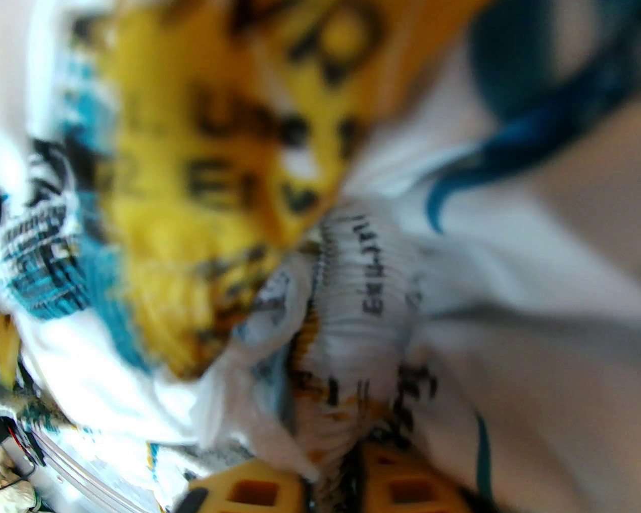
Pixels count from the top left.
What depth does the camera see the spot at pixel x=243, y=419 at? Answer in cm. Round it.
7 cm.
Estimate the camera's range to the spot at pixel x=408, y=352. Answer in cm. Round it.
8 cm.
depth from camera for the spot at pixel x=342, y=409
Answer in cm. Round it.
8 cm.
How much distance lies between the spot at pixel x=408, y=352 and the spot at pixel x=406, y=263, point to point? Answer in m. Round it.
0.02 m.
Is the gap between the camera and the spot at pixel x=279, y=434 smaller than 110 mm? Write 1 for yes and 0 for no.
1
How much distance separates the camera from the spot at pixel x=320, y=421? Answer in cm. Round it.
8 cm.
